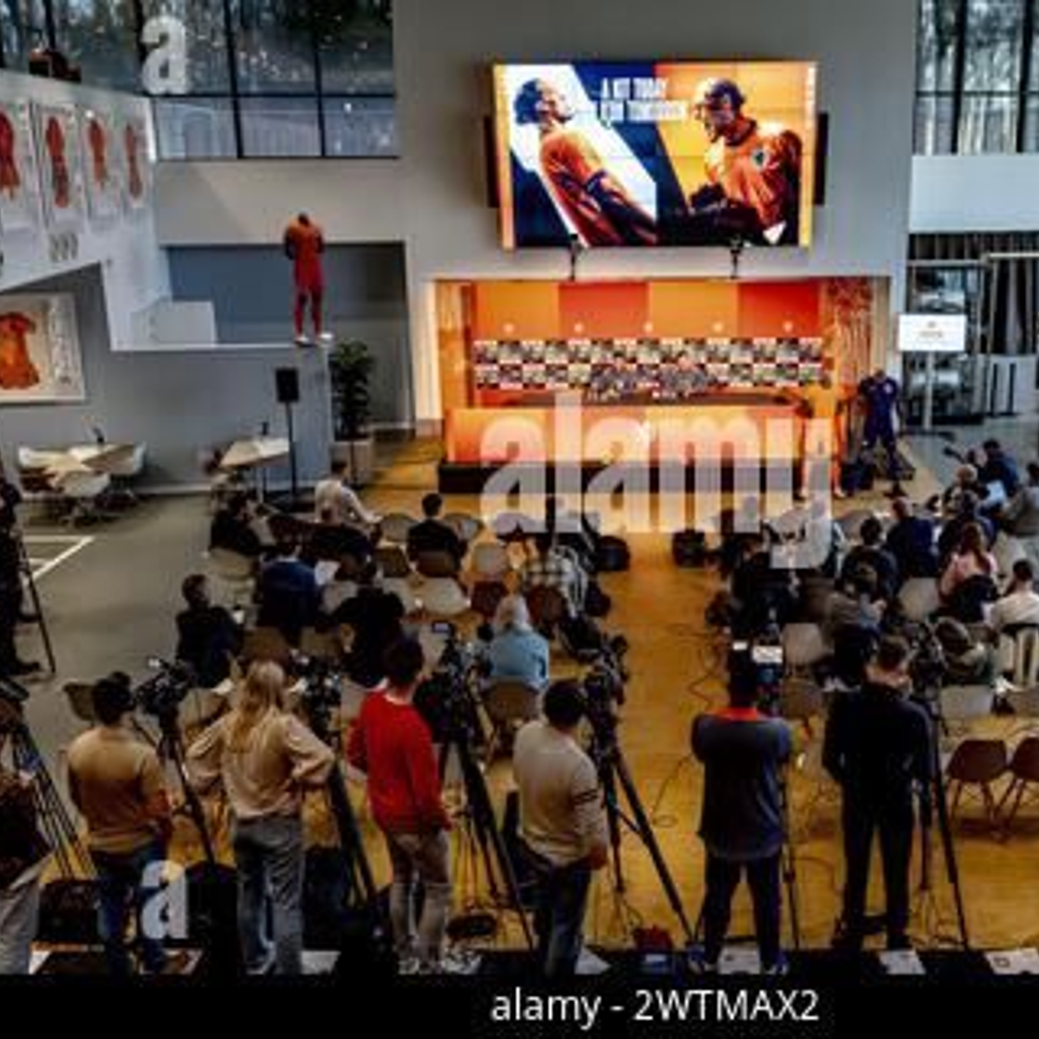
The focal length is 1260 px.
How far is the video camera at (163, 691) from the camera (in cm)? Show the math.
Endpoints: (162, 658), (162, 717)
Actual size ≈ 28.8 cm
Apparent size = 717 − 658 = 59 px
Depth = focal length × actual size ÷ apparent size = 1260 × 28.8 ÷ 59 = 615.1 cm
